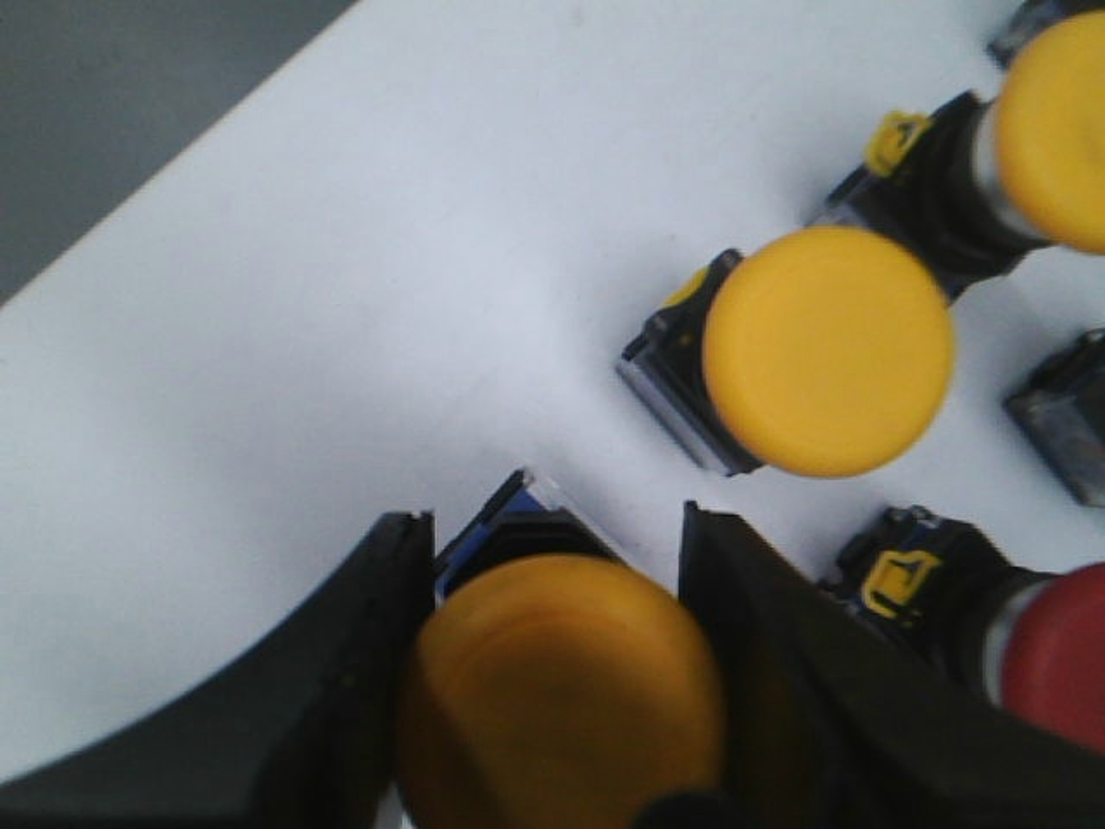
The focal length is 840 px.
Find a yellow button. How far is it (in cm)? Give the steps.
Location: (826, 337)
Endpoints: (703, 351), (952, 351)
Size in pixels = 952 - 703 = 249 px
True size: about 3.8 cm
Distance from the camera = focal length * true size / size in pixels = 840 * 3.8 / 249 = 12.8 cm
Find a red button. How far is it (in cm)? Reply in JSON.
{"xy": [1054, 672], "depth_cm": 13.0}
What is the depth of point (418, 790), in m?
0.096
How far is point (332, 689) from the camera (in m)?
0.076
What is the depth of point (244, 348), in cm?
19.3
